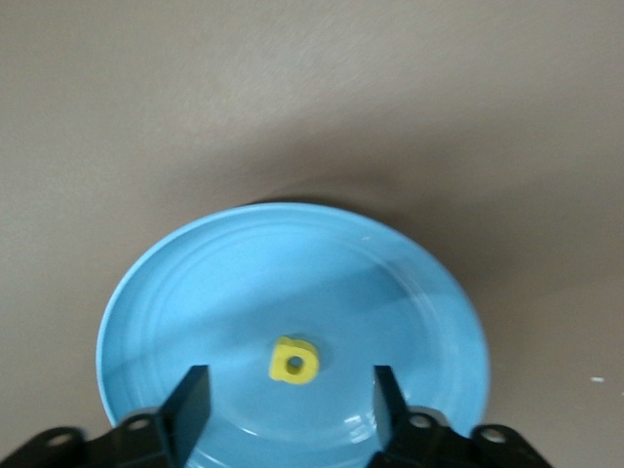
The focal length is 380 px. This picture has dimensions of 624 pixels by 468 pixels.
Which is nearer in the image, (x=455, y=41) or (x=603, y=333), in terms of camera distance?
(x=455, y=41)

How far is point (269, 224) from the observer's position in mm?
178

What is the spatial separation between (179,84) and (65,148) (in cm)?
6.7

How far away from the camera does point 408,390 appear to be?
21.1 centimetres

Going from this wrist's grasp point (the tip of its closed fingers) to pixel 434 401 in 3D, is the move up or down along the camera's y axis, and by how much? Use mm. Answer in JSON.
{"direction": "down", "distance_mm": 28}

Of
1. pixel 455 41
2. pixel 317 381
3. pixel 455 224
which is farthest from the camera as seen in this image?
pixel 317 381

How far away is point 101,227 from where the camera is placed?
0.196m

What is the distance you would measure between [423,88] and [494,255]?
0.297 feet

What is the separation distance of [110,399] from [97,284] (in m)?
0.061

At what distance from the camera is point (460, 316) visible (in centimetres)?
17.9

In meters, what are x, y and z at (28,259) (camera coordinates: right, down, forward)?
(-0.155, 0.012, 0.203)

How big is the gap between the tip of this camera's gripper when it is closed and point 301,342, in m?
0.039

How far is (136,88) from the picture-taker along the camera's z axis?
174 mm

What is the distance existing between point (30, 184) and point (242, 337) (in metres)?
0.134

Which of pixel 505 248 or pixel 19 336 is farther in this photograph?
pixel 19 336

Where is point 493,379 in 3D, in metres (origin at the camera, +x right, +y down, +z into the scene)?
(0.102, 0.081, 0.215)

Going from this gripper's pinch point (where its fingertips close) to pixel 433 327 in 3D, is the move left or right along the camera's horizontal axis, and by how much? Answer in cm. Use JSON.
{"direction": "right", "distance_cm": 7.1}

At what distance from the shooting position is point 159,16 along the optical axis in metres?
0.165

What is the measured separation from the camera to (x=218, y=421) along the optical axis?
0.222 metres

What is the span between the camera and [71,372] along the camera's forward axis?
224mm

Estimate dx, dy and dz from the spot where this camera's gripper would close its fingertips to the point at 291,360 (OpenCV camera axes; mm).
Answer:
(-3, 5, 42)

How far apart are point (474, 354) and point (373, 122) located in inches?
4.83

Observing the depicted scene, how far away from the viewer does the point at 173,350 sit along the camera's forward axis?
0.678ft

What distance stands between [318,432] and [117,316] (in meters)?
0.131

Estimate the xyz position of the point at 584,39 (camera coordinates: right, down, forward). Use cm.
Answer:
(11.6, -8.6, 16.2)

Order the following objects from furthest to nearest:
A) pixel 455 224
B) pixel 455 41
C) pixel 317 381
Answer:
pixel 317 381 → pixel 455 224 → pixel 455 41

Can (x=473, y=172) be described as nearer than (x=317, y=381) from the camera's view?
Yes
